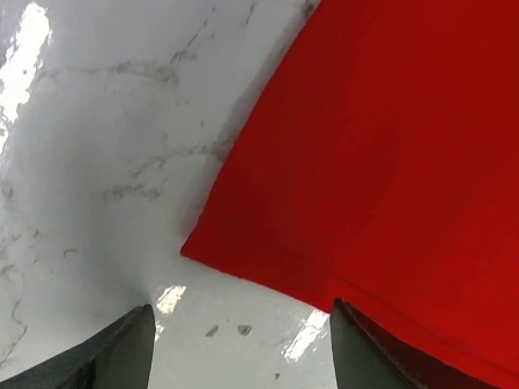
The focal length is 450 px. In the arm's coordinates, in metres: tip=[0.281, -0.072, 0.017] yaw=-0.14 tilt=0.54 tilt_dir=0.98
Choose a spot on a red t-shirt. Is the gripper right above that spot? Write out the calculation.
Red t-shirt: at (414, 176)
Going straight down, the gripper lands at: (232, 302)
Offset right in the image ≈ 0.063 m
Offset up in the image ≈ 0.040 m
Image right, in the arm's axes = (cos(yaw), sin(yaw)) = (cos(-0.14), sin(-0.14)) = (0.990, -0.140)
Image up, in the arm's axes = (-sin(yaw), cos(yaw)) = (0.140, 0.990)
Move = offset right * image right + offset up * image up = 0.063 * (0.990, -0.140) + 0.040 * (0.140, 0.990) = (0.068, 0.031) m
Target = tip + move = (0.281, -0.072) + (0.068, 0.031) = (0.349, -0.041) m
Distance to move = sqrt(0.068^2 + 0.031^2) = 0.075 m
Lined up (within 0.02 m)? 0.075 >= 0.02, so no
